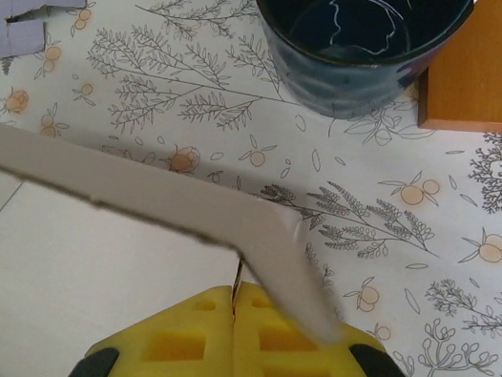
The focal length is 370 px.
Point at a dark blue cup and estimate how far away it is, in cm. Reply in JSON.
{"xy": [360, 10], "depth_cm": 21.9}
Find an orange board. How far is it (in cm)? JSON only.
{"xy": [476, 84], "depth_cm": 19.2}
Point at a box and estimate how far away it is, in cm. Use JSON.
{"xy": [48, 258], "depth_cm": 22.3}
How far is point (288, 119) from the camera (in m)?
0.23
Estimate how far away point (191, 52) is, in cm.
25.0
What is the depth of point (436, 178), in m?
0.21
